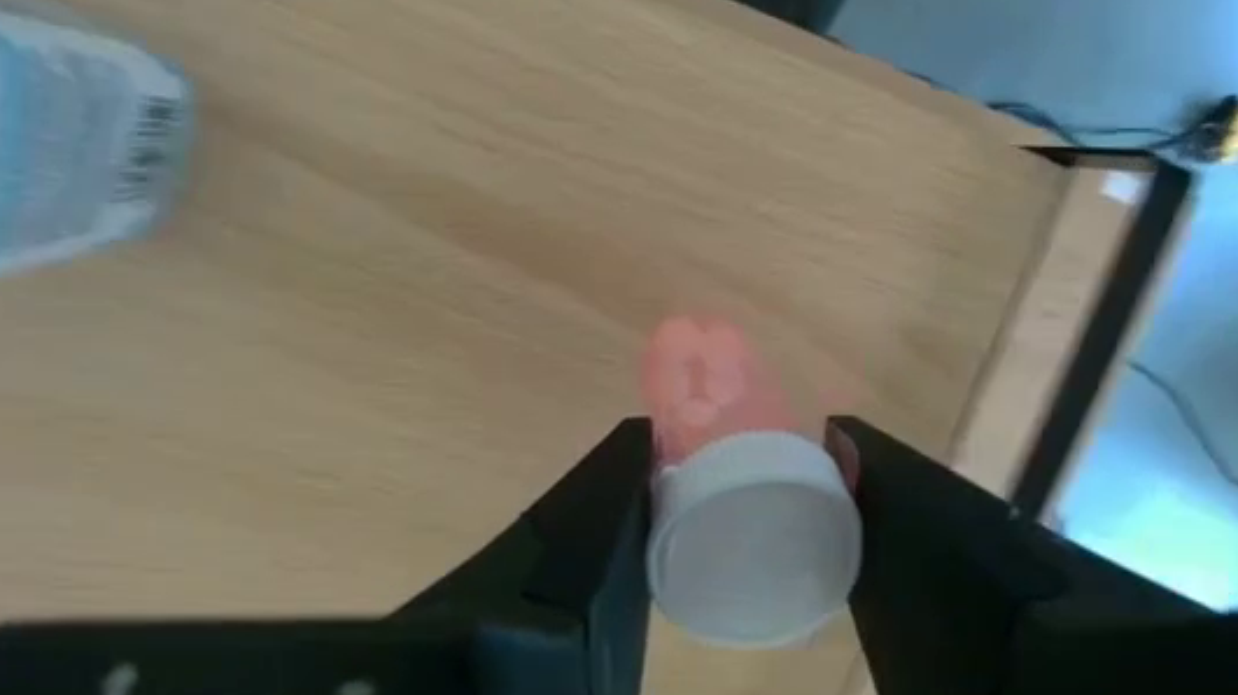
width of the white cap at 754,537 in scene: 2 cm
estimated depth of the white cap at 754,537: 8 cm
